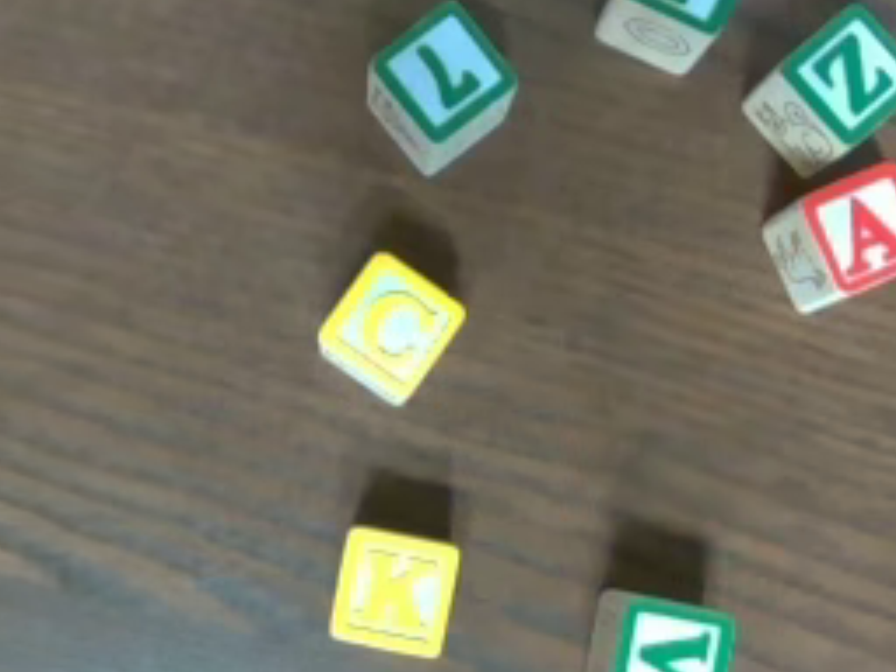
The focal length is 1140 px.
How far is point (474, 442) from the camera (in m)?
0.334
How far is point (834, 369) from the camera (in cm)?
33.5
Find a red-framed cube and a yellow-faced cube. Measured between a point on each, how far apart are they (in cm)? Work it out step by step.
Red-framed cube: at (845, 236), depth ≈ 30.6 cm
Yellow-faced cube: at (393, 323), depth ≈ 30.4 cm
Difference in the image plane ≈ 12.4 cm
Depth difference = 30.6 − 30.4 = 0.2 cm
Total distance = √(difference in the image plane² + depth difference²) = √(12.4² + 0.2²) = 12.4 cm
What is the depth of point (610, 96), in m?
0.337
